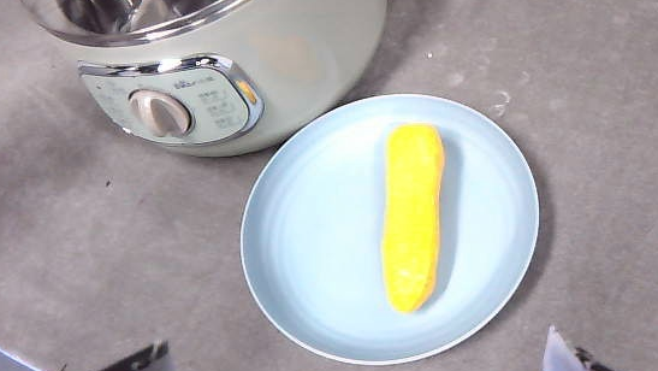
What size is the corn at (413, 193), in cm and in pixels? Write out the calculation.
Physical size ≈ 12.7 cm
Opposite edges: (409, 312), (416, 123)
Size in the image = √((416 - 409)² + (312 - 123)²) = 189 px
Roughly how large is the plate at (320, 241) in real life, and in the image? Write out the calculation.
Physical size ≈ 20.0 cm
Opposite edges: (241, 229), (538, 229)
Size in the image = 538 - 241 = 297 px
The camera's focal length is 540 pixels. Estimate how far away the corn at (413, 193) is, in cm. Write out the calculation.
Depth = focal length · physical size / size in the image = 540 · 12.7 / 189 = 36.3 cm
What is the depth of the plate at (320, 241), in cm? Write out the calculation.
Depth = focal length · physical size / size in the image = 540 · 20.0 / 297 = 36.4 cm
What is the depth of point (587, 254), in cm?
34.1
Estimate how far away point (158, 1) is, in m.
0.453
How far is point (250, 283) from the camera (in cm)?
36.2
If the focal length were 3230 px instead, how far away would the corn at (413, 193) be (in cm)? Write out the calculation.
Depth = focal length · physical size / size in the image = 3230 · 12.7 / 189 = 217.0 cm
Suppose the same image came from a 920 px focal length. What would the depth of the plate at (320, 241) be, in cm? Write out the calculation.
Depth = focal length · physical size / size in the image = 920 · 20.0 / 297 = 62.0 cm
